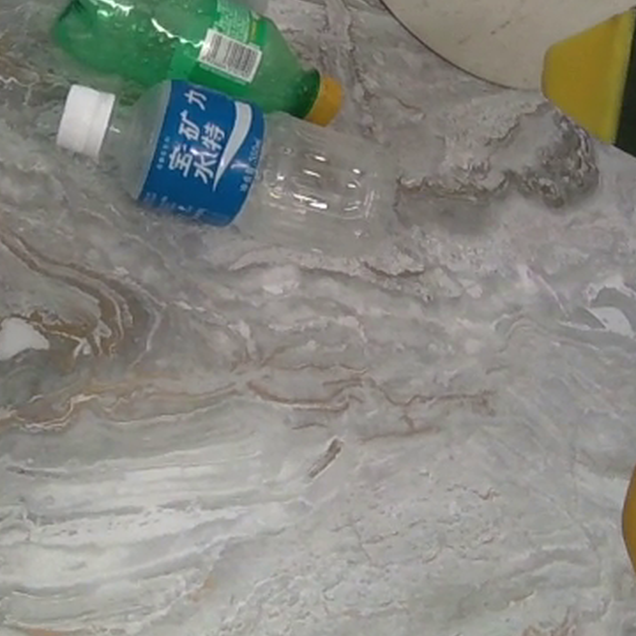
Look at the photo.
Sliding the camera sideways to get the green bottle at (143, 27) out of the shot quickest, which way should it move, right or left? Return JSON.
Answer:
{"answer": "right"}
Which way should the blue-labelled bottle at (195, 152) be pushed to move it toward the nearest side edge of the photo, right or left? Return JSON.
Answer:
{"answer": "left"}
